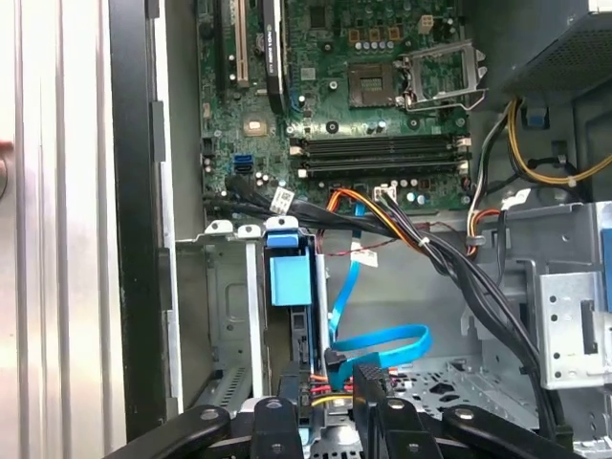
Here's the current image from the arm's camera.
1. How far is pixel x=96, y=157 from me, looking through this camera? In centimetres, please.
Roughly 37.3 centimetres.
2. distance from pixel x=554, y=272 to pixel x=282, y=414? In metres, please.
Roughly 0.216 metres.
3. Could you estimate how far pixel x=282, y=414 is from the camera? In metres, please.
Roughly 0.101 metres.
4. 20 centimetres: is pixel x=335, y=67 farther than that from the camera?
Yep.
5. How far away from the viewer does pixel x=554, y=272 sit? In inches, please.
Roughly 9.4 inches.
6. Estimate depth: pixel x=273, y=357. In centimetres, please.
Roughly 21.2 centimetres.
